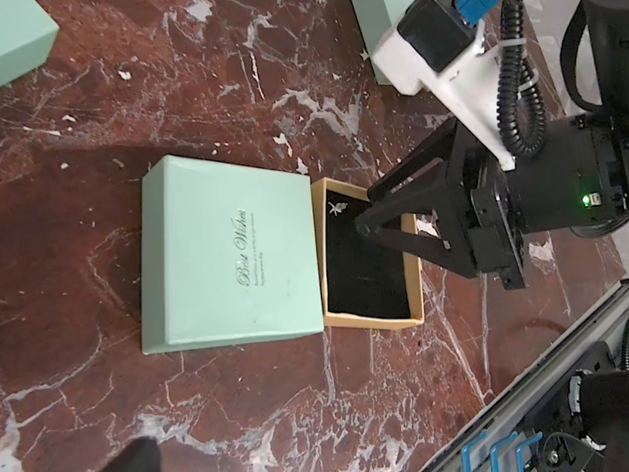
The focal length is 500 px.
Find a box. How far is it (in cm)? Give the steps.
Location: (229, 233)
Endpoints: (215, 161), (233, 344)
Span in pixels = sqrt((233 - 215)^2 + (344 - 161)^2) = 184 px
Physical span ≈ 9.3 cm
Distance = focal length * physical span / span in pixels = 500 * 9.3 / 184 = 25.3 cm
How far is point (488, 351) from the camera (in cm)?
44.8
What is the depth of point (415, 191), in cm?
27.9
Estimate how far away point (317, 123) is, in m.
0.389
